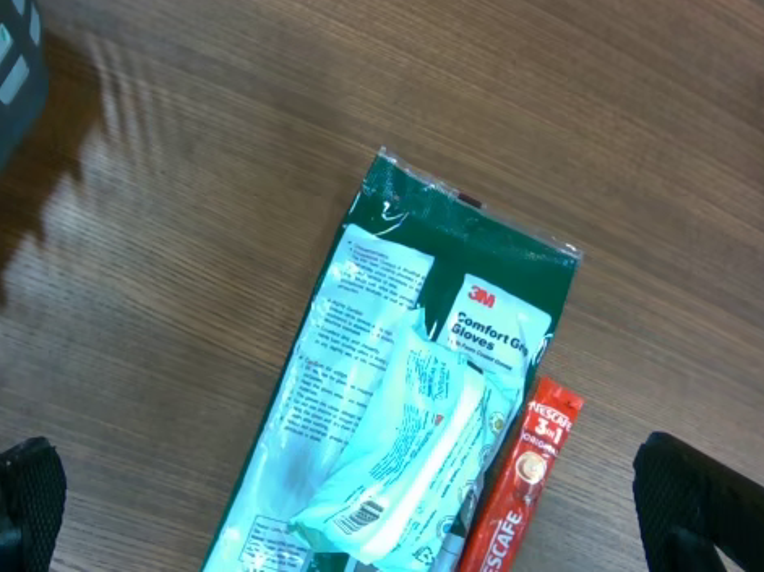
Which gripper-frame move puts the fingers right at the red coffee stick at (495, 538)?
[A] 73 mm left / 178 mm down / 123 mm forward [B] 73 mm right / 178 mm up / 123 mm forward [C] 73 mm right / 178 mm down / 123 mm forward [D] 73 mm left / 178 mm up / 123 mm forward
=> [C]
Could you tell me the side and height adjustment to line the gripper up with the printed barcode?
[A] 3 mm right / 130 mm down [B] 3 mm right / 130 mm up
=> [A]
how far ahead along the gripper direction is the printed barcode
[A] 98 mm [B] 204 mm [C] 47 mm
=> [A]
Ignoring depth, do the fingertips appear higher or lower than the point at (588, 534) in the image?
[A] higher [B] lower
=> [A]
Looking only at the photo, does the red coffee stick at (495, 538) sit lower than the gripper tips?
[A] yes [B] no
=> [A]
